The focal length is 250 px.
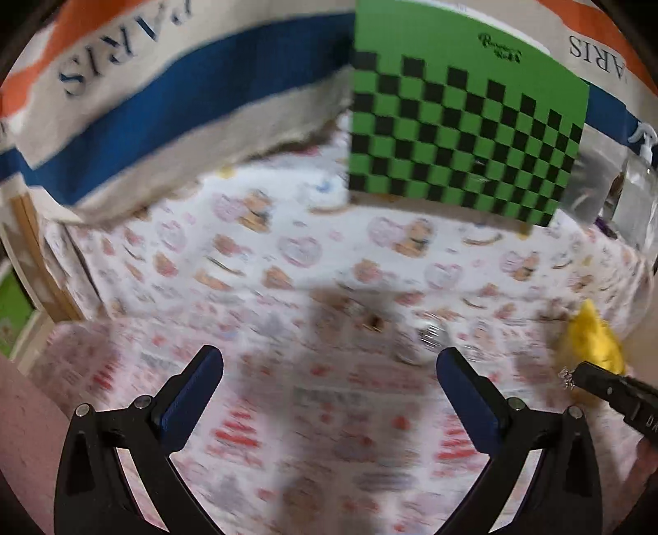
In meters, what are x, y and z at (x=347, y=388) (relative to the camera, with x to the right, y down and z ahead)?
(0.016, 0.093, 0.191)

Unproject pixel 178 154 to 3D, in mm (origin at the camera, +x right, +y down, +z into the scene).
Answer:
(-118, -95, 158)

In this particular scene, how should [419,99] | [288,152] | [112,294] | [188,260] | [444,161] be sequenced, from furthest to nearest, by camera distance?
1. [112,294]
2. [188,260]
3. [288,152]
4. [444,161]
5. [419,99]

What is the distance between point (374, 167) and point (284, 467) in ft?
0.697

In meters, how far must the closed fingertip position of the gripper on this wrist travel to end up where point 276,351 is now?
0.106

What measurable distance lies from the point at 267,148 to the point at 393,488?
0.284 metres

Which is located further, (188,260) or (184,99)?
(188,260)

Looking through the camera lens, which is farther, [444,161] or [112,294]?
[112,294]

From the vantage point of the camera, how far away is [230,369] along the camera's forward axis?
0.202 m

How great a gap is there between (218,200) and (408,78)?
0.168m

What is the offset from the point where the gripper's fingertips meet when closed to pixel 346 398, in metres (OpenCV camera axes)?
(0.016, 0.064, 0.053)

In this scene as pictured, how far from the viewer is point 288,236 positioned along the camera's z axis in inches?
8.18

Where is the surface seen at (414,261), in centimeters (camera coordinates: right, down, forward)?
(7.5, -1.2, 21.0)

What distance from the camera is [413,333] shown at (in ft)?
0.788

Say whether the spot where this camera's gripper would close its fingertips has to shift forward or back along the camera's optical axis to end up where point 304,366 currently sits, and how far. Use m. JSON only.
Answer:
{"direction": "forward", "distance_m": 0.077}

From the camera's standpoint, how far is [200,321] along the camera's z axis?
0.799ft

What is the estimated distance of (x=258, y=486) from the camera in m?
0.126

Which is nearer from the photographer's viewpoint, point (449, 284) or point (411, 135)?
point (411, 135)

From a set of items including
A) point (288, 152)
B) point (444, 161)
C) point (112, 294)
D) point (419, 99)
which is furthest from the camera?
point (112, 294)

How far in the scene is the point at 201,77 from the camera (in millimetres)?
118

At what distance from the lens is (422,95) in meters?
0.109

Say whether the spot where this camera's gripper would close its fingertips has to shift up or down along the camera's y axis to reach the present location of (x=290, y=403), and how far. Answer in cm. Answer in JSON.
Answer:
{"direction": "down", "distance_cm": 6.6}

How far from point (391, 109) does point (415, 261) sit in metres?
0.130

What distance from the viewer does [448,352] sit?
0.098 metres

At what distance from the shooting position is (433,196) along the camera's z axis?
0.153 m

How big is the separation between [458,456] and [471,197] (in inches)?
7.75

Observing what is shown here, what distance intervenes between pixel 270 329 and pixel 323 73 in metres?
0.241
